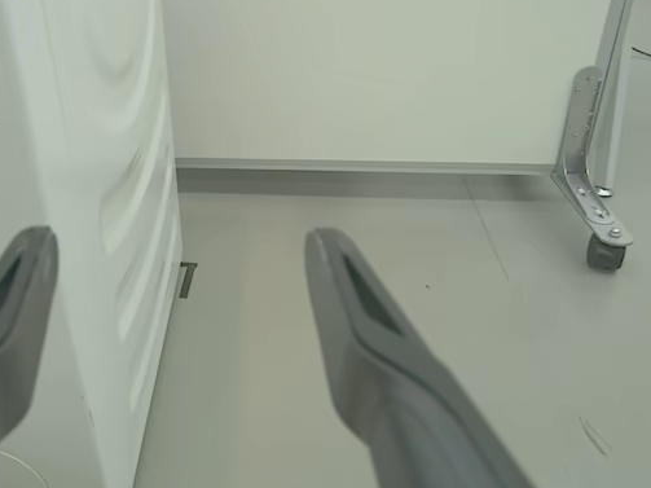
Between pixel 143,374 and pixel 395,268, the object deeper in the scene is pixel 395,268.
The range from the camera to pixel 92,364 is 45.1 centimetres.
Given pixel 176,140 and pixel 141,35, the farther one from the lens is pixel 176,140.
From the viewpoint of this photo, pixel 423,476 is 7.3 centimetres away.
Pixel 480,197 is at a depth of 110.9 centimetres.
